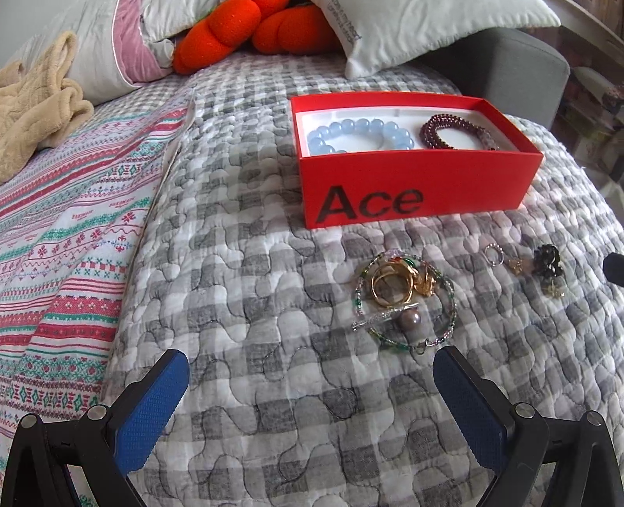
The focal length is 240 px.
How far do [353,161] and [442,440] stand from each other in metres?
0.154

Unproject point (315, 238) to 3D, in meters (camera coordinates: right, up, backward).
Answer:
(0.002, 0.015, -0.190)

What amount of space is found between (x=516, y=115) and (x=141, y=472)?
2.022 feet

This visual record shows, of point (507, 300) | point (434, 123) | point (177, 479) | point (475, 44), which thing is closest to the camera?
point (177, 479)

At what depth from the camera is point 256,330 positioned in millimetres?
151

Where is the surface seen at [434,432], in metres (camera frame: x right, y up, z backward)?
(0.058, -0.082, -0.113)

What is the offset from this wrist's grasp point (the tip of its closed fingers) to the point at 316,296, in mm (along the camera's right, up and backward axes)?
(2, 15, -32)

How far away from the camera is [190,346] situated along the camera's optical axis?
14.7 cm

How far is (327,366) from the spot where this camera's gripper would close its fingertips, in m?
0.020

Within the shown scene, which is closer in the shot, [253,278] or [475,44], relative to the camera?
[253,278]

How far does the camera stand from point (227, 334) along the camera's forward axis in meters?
0.150

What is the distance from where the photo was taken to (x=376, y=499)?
0.312 feet

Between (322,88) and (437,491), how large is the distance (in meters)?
0.462

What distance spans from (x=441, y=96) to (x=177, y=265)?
10.04 inches

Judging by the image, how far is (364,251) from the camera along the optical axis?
0.181 metres

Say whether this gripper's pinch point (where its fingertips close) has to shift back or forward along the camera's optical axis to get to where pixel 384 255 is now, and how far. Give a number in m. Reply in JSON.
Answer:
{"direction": "forward", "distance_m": 0.048}

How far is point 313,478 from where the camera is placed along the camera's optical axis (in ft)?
0.339

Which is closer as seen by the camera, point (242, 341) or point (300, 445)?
point (300, 445)

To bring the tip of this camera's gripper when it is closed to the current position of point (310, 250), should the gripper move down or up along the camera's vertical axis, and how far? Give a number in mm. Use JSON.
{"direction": "up", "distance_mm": 42}

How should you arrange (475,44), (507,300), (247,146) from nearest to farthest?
1. (507,300)
2. (247,146)
3. (475,44)

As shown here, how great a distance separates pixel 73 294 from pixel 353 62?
491 millimetres

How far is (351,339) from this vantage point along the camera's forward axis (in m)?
0.146

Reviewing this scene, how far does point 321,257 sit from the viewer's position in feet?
0.590

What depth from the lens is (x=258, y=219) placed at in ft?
0.664

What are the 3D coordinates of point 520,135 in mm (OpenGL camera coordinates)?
(166, 101, -170)

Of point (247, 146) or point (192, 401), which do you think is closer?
point (192, 401)

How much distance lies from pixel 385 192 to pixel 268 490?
0.587ft
